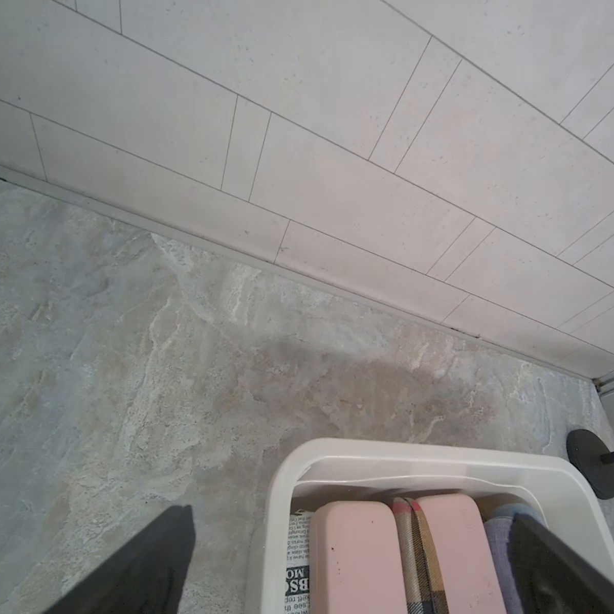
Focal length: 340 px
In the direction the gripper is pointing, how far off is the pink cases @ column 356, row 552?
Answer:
~88 millimeters
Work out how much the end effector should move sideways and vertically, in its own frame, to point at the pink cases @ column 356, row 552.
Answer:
1 millimeter to the right; 160 millimeters down
